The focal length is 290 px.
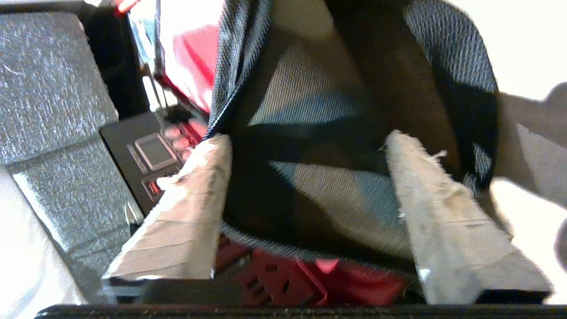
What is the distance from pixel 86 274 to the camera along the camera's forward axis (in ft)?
2.38

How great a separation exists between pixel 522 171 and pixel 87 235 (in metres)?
0.82

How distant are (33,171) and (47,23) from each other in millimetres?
296

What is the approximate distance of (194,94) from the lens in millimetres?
266

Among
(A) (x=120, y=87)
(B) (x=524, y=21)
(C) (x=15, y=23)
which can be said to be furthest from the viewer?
(A) (x=120, y=87)

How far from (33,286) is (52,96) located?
457 millimetres

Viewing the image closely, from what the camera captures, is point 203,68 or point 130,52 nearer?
point 203,68

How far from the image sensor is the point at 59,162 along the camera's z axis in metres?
0.61

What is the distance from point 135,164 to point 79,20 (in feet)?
1.75

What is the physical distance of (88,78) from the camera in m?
0.58

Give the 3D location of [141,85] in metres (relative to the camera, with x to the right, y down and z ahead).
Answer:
(-0.343, -0.179, 0.677)

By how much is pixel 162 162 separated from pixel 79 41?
51.0 cm

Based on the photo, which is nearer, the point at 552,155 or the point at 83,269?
the point at 552,155

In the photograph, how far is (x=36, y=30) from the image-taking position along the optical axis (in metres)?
0.52

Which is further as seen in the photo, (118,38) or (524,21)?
(118,38)

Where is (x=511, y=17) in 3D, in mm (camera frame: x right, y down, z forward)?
(101, -65, 128)

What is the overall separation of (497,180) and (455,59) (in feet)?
0.23

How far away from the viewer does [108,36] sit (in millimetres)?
616

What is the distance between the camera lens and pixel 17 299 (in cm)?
65.2

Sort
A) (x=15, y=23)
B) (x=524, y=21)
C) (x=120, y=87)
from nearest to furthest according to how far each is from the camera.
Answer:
(x=524, y=21) < (x=15, y=23) < (x=120, y=87)

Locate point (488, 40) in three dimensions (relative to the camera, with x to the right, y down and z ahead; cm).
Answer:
(9.8, -5.9, 13.7)

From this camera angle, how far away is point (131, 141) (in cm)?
23.7

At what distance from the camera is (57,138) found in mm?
586
